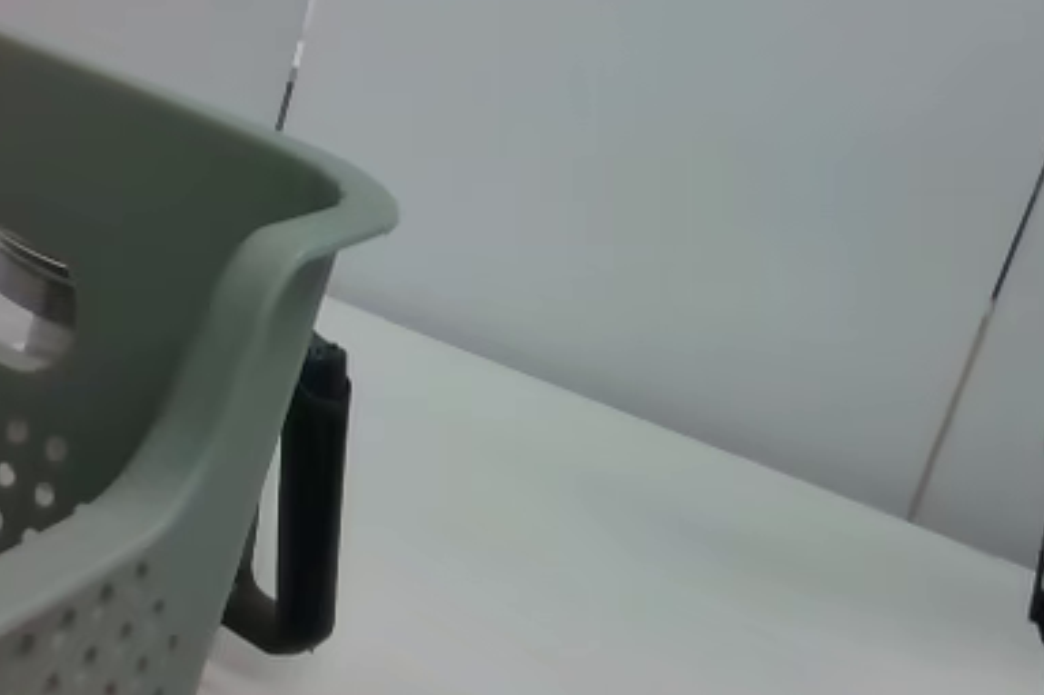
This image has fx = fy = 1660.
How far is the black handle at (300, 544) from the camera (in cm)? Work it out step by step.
Physical span ~ 8.2 cm
Edges: (269, 653), (348, 383)
Span in the image = sqrt((348 - 269)**2 + (653 - 383)**2) = 281 px
Distance = focal length * physical span / span in the image = 1660 * 8.2 / 281 = 48.4 cm
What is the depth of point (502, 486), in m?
0.708
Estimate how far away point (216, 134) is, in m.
0.307
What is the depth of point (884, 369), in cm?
85.0
